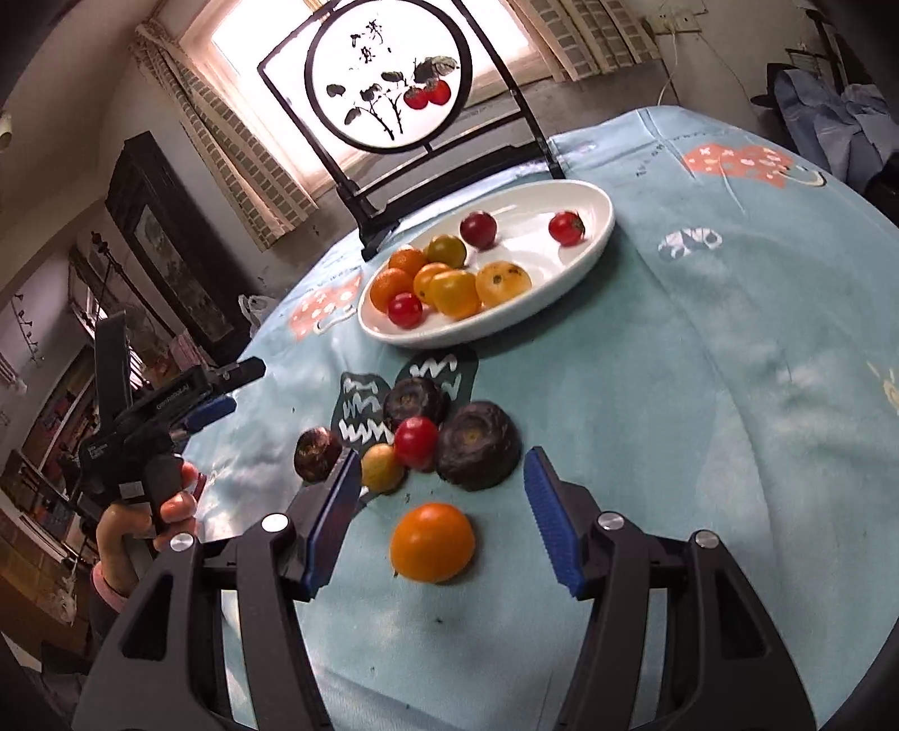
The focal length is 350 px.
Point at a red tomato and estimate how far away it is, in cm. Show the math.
Pixel: (416, 435)
Endpoints: (410, 468), (419, 416)
Apparent span = √((419 − 410)² + (468 − 416)²) = 53 px
Real span ≈ 2.9 cm
Distance from the camera = focal length × real span / apparent span = 350 × 2.9 / 53 = 19.2 cm
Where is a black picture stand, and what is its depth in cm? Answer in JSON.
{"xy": [376, 224], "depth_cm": 58.8}
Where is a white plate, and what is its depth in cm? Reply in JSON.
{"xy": [522, 211], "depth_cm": 35.0}
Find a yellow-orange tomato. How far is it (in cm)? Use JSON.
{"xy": [432, 544], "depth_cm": 13.0}
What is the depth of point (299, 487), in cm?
24.2
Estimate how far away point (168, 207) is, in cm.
112.9
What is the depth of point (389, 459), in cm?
19.2
